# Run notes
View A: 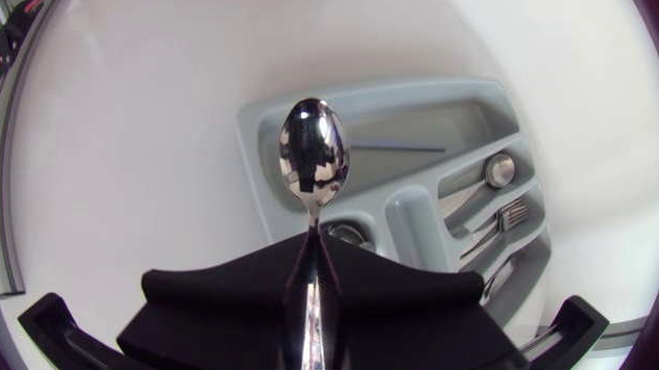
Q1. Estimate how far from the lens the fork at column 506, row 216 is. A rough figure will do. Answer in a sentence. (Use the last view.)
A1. That's 26 cm.

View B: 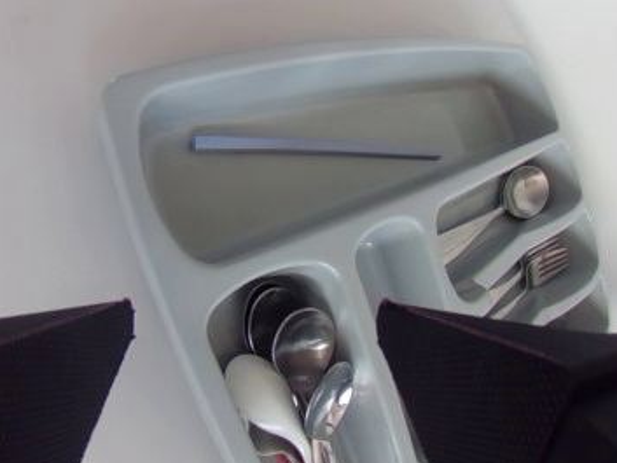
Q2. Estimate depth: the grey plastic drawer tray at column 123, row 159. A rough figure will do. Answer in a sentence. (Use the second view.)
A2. The camera is 13 cm from the grey plastic drawer tray at column 123, row 159.

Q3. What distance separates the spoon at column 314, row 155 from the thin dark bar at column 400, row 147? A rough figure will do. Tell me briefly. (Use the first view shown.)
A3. ~16 cm

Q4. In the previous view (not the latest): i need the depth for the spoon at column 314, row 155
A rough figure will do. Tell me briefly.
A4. Depth: 9 cm.

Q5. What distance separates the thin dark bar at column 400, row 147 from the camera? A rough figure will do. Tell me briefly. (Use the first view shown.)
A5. 23 cm or so.

